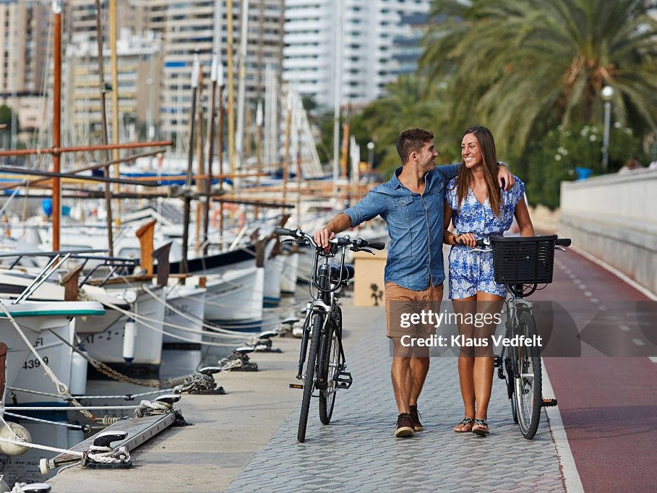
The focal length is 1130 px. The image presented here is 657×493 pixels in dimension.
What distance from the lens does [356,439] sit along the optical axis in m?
8.03

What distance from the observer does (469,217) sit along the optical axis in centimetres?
803

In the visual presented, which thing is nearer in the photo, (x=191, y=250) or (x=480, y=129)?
(x=480, y=129)

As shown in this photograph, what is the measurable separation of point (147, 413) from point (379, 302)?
10.5 m

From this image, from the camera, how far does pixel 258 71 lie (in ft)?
239

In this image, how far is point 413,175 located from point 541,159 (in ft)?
143

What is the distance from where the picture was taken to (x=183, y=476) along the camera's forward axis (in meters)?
6.93

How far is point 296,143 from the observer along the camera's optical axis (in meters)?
61.9

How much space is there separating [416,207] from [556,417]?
2.14m

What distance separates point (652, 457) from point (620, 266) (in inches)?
749

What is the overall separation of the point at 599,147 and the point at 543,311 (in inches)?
1132

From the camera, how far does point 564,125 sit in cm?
4259

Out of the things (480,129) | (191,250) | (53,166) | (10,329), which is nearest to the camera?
(480,129)

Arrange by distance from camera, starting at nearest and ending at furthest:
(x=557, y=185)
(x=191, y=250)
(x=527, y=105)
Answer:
(x=191, y=250) → (x=527, y=105) → (x=557, y=185)

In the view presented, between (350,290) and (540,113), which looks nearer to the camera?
(350,290)

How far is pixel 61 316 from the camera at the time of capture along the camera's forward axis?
514 inches

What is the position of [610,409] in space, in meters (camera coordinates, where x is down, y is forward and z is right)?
(1.33, 9.26, 2.30)

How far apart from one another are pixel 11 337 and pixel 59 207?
589 cm

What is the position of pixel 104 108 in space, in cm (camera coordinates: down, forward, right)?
(-282, 2308, -457)

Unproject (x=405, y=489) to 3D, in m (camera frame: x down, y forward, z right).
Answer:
(1.41, 6.61, 0.45)

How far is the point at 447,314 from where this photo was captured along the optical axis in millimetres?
7989

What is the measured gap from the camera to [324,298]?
7891mm

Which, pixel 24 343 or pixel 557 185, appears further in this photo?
pixel 557 185
